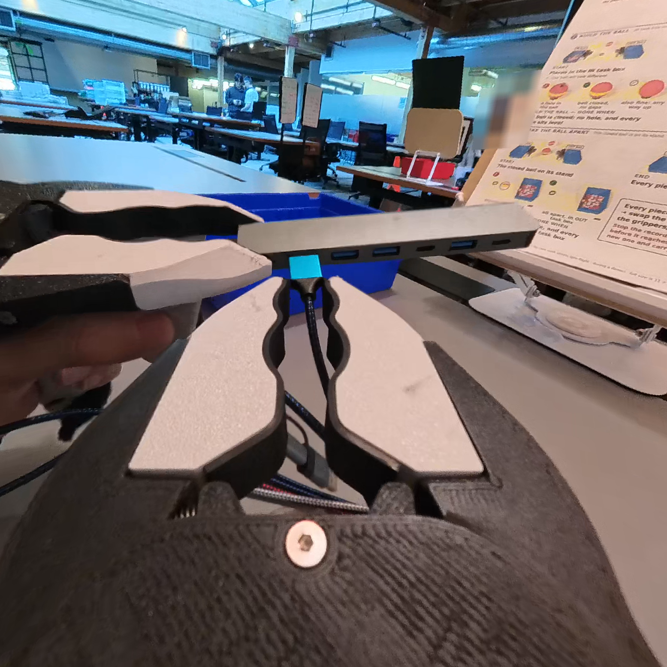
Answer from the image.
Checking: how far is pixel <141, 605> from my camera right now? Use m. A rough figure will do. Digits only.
0.05
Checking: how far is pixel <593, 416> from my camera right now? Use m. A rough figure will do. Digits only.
0.35
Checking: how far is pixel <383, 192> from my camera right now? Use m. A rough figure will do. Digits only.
2.22
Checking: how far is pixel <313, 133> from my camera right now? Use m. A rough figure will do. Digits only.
3.58
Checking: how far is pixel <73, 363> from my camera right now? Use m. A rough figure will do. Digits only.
0.13
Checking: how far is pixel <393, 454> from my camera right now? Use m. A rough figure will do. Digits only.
0.07
